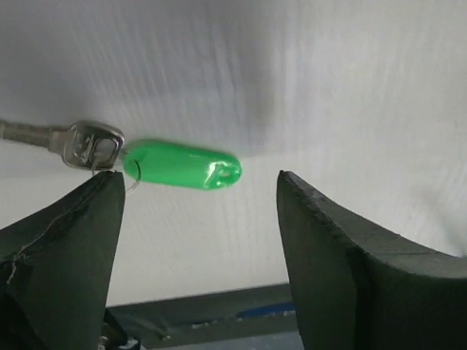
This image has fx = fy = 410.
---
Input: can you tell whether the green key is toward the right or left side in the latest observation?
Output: left
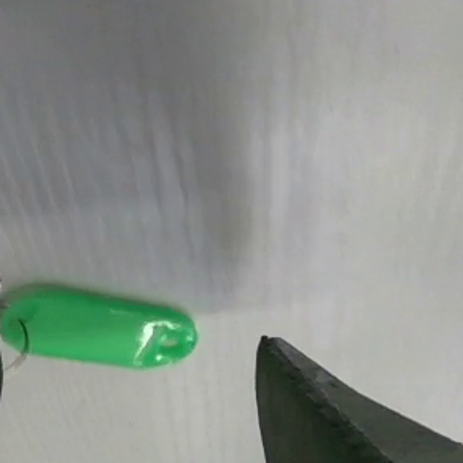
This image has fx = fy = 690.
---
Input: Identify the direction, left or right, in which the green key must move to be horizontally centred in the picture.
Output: right
